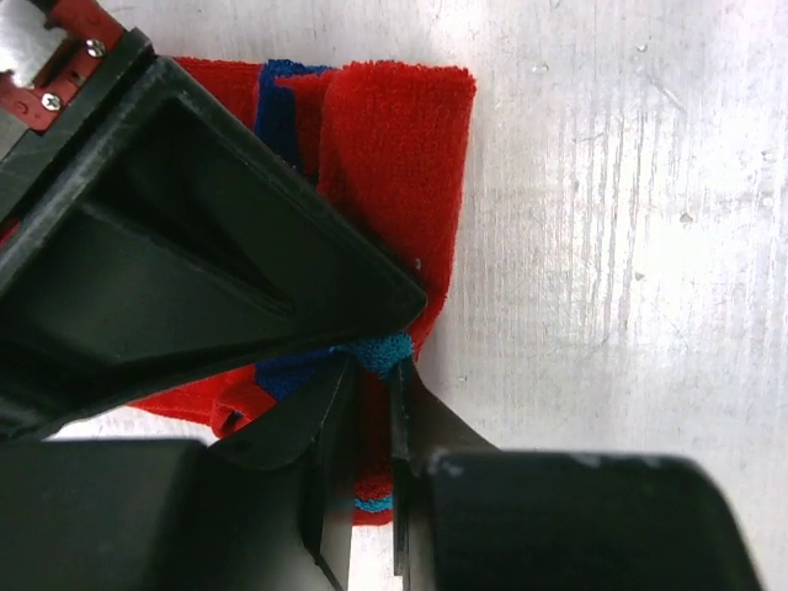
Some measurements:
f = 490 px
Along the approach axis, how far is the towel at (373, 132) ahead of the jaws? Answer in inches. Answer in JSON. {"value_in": 0.9}
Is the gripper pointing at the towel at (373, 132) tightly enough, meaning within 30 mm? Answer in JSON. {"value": false}
